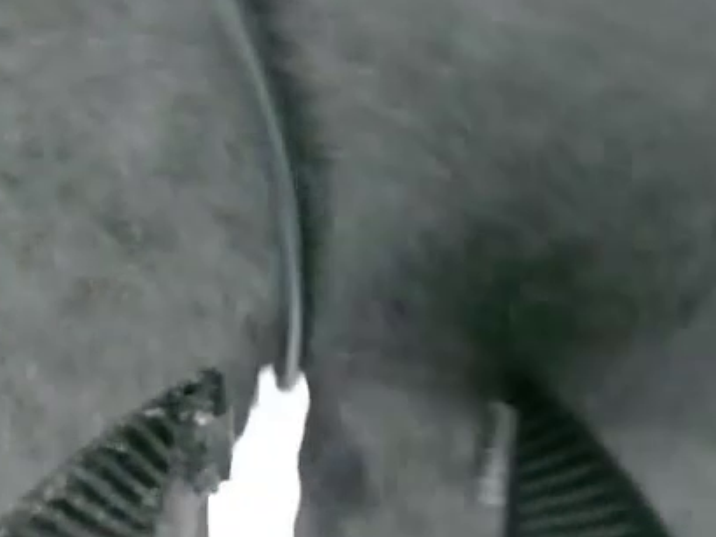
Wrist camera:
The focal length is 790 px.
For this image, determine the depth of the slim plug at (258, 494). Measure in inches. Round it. 5 in
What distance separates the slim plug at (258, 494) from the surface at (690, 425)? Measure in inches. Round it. 3 in
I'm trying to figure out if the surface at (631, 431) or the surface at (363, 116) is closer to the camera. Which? the surface at (363, 116)
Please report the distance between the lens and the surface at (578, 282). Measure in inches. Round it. 4 in
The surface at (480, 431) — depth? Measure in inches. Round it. 5 in
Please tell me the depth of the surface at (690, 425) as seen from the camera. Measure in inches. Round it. 5 in
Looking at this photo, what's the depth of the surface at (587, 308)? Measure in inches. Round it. 4 in
